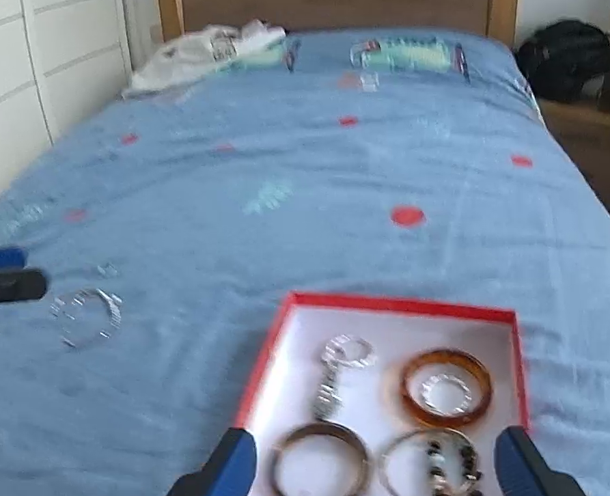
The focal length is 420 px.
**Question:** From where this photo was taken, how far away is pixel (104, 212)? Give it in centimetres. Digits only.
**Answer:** 66.0

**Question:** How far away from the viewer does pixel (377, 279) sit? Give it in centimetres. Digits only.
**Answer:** 43.6

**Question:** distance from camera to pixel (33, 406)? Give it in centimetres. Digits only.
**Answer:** 35.5

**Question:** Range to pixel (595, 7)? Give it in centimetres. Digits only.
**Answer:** 126.1

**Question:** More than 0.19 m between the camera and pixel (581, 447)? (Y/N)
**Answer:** Y

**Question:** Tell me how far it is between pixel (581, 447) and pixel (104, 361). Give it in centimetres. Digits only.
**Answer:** 44.4

